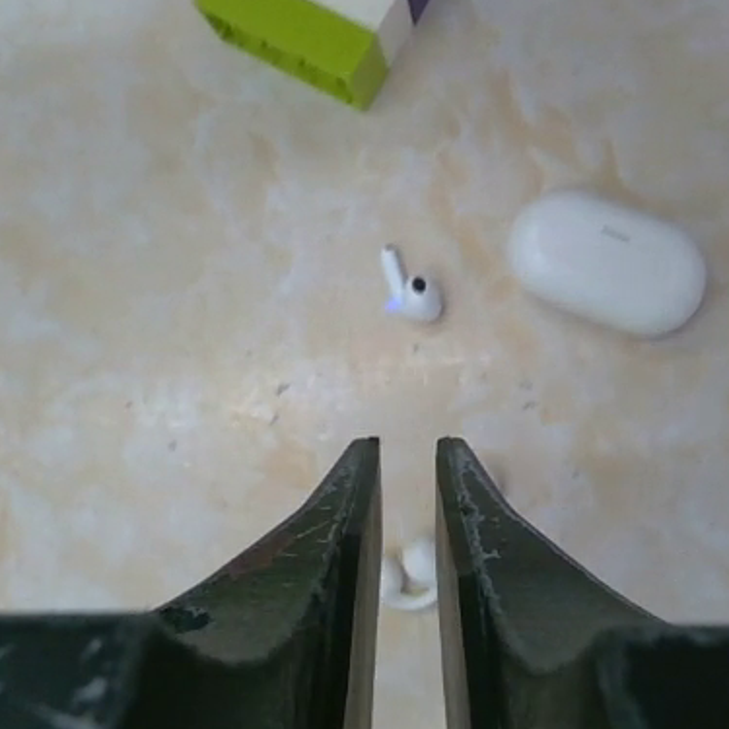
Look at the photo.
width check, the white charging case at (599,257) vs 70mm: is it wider no
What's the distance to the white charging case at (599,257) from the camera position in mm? 275mm
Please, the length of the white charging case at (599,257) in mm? 66mm
